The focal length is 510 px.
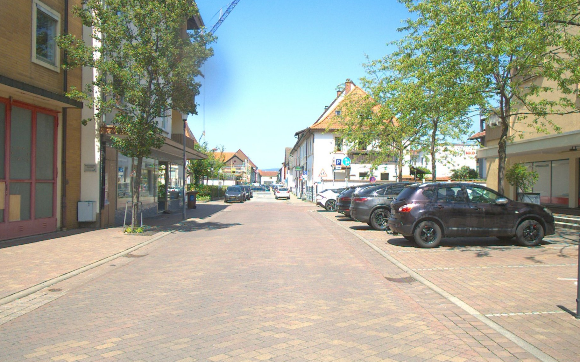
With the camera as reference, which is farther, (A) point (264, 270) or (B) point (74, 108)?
(B) point (74, 108)

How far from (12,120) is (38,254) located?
160 inches

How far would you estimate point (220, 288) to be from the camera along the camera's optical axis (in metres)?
7.69

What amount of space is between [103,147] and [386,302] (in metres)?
13.2

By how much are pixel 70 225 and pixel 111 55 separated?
5302 millimetres

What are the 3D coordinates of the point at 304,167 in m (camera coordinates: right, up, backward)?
(1.74, 1.60, -63.32)

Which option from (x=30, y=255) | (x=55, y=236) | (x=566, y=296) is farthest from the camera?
(x=55, y=236)

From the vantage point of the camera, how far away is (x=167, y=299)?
693cm

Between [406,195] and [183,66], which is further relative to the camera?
[183,66]

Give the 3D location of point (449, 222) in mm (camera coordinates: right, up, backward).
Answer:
(4088, -1011, -13081)

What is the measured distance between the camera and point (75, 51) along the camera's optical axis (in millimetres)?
15449

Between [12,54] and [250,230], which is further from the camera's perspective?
[250,230]

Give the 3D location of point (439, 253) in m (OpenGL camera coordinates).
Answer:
(3.47, -1.61, -11.87)

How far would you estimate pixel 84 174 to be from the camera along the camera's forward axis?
17.2m

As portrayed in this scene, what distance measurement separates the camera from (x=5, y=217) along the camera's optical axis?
1311 cm

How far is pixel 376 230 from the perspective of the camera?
17.3 metres

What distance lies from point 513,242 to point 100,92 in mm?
13461

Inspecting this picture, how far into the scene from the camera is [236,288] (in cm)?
760

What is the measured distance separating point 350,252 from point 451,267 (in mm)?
2783

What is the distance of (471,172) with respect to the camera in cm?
5894

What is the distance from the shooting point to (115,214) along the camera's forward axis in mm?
18737

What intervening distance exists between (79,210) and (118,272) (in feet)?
27.5

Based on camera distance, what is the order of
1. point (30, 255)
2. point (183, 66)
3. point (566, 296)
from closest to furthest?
point (566, 296)
point (30, 255)
point (183, 66)
